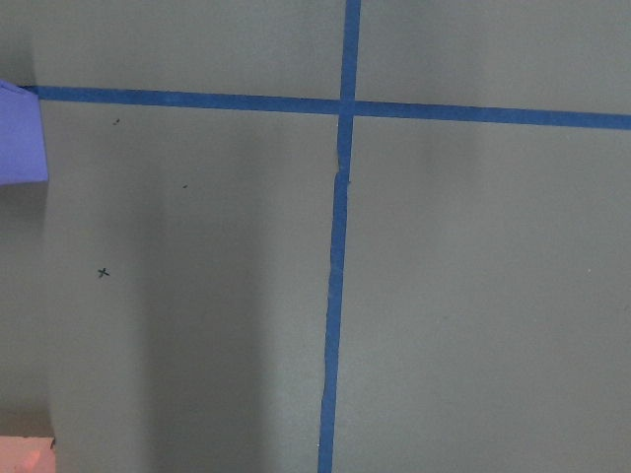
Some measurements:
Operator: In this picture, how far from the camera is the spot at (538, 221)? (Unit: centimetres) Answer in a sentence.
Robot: Relative to the camera, the spot at (538, 221) sits at a depth of 31.9 cm.
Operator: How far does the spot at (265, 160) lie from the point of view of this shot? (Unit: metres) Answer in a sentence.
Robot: The depth of the spot at (265, 160) is 0.318 m.
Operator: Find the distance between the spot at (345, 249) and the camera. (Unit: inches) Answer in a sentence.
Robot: From the viewpoint of this photo, the spot at (345, 249) is 12.7 in away.
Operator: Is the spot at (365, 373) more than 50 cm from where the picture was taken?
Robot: no
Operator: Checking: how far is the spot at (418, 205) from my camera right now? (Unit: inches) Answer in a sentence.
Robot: The spot at (418, 205) sits 12.5 in from the camera.
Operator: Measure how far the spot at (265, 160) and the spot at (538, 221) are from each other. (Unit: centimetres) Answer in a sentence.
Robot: The distance from the spot at (265, 160) to the spot at (538, 221) is 19.5 cm.
